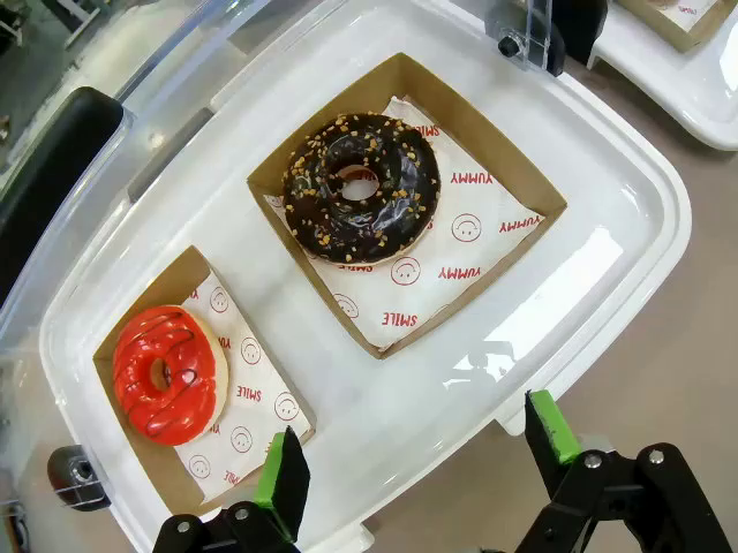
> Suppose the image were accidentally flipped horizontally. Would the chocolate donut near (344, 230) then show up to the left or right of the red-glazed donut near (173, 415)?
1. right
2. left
2. left
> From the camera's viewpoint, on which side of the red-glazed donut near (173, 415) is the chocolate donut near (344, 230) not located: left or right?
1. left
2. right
1. left
